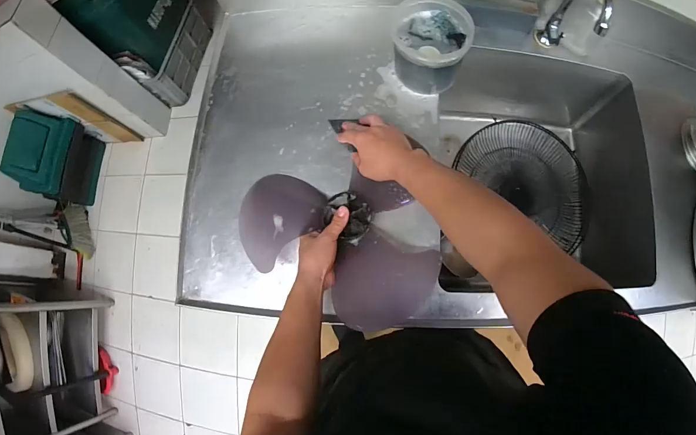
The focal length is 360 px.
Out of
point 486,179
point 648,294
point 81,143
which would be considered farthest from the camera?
point 81,143

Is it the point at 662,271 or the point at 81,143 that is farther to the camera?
the point at 81,143

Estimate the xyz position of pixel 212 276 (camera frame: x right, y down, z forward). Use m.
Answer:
(-0.252, 0.111, 0.634)

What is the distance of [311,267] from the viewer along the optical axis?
540mm

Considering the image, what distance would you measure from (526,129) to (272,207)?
779 millimetres

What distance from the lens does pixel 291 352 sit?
425 millimetres

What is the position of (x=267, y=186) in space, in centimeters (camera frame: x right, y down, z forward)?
(-14.7, -5.6, 64.3)

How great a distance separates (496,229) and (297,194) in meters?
0.365

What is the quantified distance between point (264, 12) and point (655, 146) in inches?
37.48

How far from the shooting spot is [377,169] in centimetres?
54.6

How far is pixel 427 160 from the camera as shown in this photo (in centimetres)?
48.5

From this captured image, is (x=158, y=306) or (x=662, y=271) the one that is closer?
(x=662, y=271)

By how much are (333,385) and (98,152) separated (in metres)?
1.525

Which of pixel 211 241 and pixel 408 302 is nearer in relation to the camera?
pixel 408 302

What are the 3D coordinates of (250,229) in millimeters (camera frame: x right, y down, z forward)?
(-166, 21, 601)

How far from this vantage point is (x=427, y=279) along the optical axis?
0.564 meters

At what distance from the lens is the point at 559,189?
0.908 m

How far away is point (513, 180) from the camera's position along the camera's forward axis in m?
0.927

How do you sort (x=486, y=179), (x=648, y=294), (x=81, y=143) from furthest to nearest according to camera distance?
(x=81, y=143)
(x=486, y=179)
(x=648, y=294)

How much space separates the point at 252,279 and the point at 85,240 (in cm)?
133.1

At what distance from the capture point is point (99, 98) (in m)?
1.092

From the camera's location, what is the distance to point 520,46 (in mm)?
707

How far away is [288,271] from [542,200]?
0.724 meters
